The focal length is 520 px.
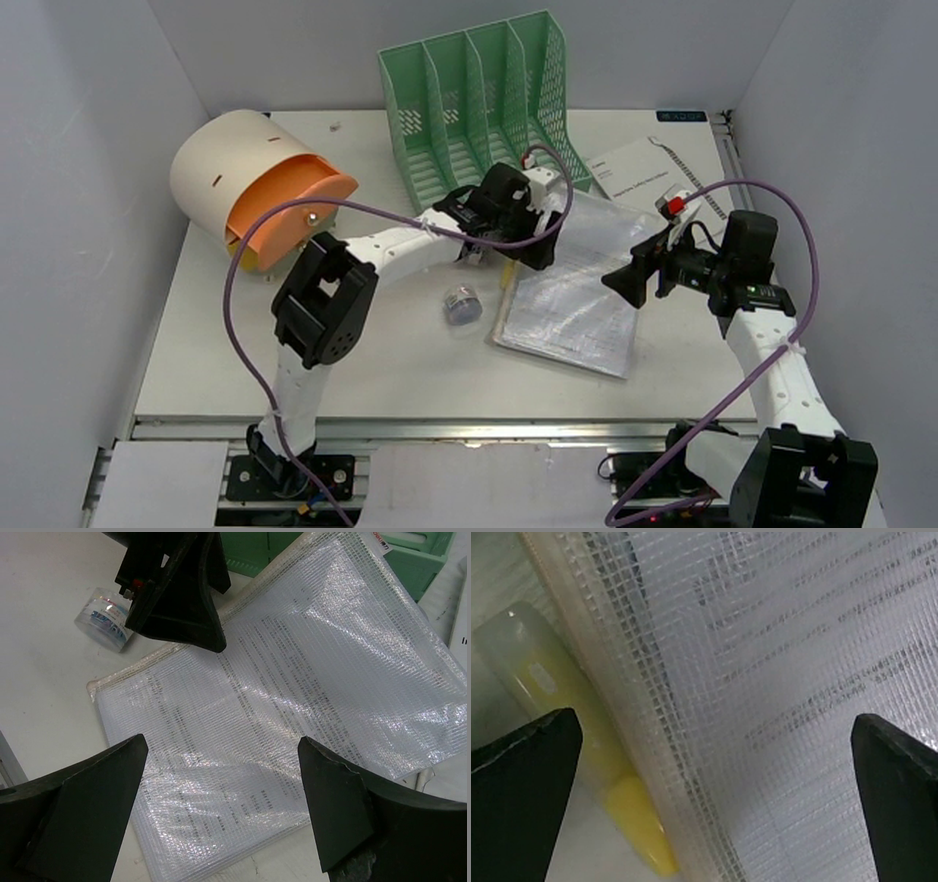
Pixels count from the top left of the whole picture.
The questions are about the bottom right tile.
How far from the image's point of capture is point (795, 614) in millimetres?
173

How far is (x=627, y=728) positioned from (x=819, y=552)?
0.09m

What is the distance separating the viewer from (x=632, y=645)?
144 mm

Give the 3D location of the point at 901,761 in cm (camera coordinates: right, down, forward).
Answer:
(4.1, 1.1, 10.5)

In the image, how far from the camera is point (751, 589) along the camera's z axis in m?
0.16

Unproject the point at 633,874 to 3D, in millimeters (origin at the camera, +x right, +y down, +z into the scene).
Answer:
(-28, 68, 216)

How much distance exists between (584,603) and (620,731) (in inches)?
1.81

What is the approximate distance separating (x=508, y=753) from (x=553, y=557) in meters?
0.05

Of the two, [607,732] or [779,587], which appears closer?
[779,587]

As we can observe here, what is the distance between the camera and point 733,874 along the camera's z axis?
194mm

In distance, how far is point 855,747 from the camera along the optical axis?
0.487ft

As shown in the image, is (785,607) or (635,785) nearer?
(785,607)

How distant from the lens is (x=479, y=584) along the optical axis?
18.6cm

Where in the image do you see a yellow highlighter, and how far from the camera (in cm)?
[593, 734], 19.0 cm

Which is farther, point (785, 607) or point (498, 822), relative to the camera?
point (785, 607)

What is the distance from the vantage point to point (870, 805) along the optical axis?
132 millimetres

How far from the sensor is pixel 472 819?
3.82 inches

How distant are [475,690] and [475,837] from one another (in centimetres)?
10.8

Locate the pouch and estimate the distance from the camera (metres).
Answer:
(873, 568), 0.180 metres
